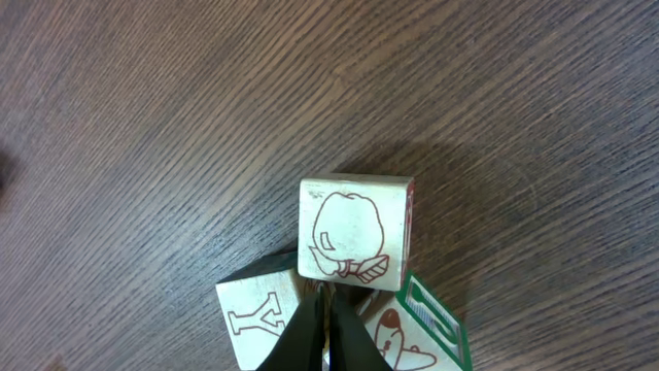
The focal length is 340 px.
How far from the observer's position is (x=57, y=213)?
0.571 feet

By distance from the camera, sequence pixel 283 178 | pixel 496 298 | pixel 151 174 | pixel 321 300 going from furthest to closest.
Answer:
pixel 151 174, pixel 283 178, pixel 496 298, pixel 321 300

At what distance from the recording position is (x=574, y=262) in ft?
0.334

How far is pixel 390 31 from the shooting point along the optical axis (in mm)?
113

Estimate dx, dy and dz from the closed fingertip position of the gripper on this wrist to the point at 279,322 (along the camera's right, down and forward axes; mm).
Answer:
(-14, 7, 7)

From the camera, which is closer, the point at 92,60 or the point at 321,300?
the point at 321,300

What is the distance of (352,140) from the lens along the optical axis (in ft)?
0.394

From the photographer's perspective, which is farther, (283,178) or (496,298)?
(283,178)

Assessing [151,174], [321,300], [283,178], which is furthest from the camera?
[151,174]

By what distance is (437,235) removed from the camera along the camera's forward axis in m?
0.114

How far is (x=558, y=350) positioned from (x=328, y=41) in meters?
0.128

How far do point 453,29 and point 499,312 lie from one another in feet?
0.308

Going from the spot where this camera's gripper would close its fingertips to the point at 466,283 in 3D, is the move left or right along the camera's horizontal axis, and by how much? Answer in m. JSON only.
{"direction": "right", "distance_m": 0.048}

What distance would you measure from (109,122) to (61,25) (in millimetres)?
55

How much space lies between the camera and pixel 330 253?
0.094 metres

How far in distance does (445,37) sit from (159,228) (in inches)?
5.55

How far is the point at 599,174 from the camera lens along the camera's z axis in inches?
3.85

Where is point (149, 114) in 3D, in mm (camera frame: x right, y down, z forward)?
(-79, -31, 149)

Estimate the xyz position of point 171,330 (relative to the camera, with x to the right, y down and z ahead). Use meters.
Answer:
(-0.073, 0.069, 0.156)

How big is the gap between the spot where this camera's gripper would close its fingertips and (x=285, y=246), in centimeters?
4.2

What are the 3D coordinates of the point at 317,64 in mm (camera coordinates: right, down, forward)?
(-3, -44, 122)

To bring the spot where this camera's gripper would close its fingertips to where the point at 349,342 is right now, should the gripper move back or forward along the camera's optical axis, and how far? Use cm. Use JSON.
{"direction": "back", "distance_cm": 3.1}

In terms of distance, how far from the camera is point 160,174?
15.0 centimetres

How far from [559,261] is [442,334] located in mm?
45

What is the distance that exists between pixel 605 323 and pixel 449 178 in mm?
63

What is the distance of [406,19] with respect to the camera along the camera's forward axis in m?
0.111

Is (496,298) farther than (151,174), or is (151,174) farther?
(151,174)
